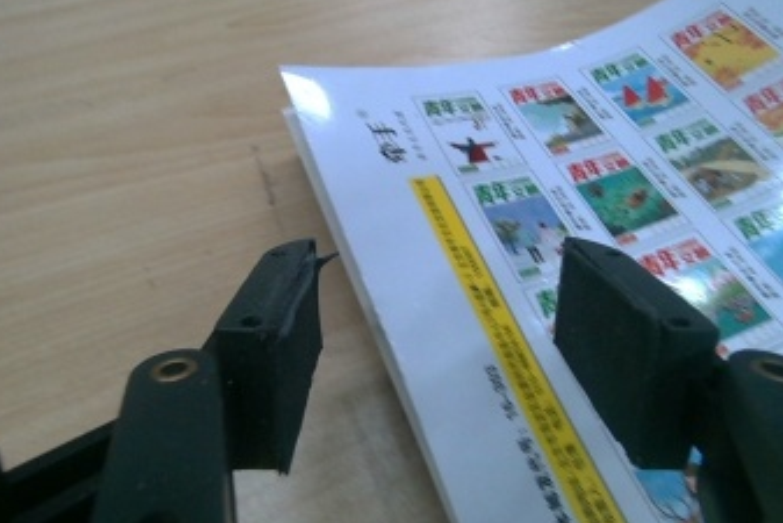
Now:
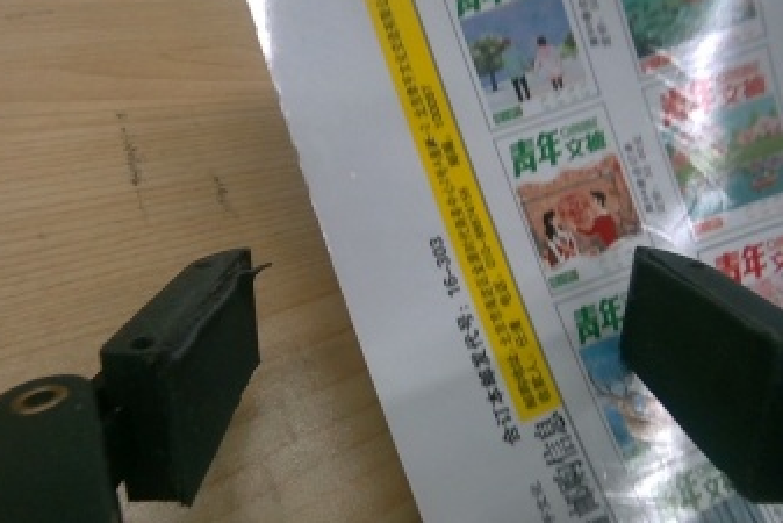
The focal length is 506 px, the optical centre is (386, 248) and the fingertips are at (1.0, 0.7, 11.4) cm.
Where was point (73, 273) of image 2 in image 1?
[233, 279]
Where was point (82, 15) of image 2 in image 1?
[217, 67]
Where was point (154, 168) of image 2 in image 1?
[284, 190]
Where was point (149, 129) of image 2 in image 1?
[277, 157]
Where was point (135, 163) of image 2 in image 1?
[270, 187]
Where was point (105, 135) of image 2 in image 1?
[245, 166]
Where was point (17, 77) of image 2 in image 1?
[176, 127]
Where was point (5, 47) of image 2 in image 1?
[165, 103]
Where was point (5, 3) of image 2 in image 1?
[161, 67]
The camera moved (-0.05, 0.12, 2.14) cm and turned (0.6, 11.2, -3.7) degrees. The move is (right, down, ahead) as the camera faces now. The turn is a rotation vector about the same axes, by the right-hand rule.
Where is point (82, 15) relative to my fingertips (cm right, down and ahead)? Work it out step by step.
Same point in image 1: (217, 67)
Lens distortion: small, but the shift is too small to rely on once the turn is undone
Depth ≈ 17.4 cm
Right of the camera ≈ -10.6 cm
Down from the camera ≈ -8.1 cm
From the fingertips = (right, down, depth) − fingertips = (-10.6, -8.1, 17.4) − (1.0, 0.7, 11.4) = (-11.6, -8.8, 6.0) cm
Between the fingers? no
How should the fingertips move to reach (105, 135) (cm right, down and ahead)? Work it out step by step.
Same point in image 1: (245, 166)
Lens distortion: small, but the shift is too small to rely on once the turn is undone
Depth ≈ 14.7 cm
Right of the camera = (x − centre x) × depth / focal length = (105 − 386) × 14.7 / 506 = -8.2 cm
Down from the camera = (y − centre y) × depth / focal length = (135 − 248) × 14.7 / 506 = -3.3 cm
From the fingertips = (right, down, depth) − fingertips = (-8.2, -3.3, 14.7) − (1.0, 0.7, 11.4) = (-9.2, -4.0, 3.3) cm
Between the fingers? no
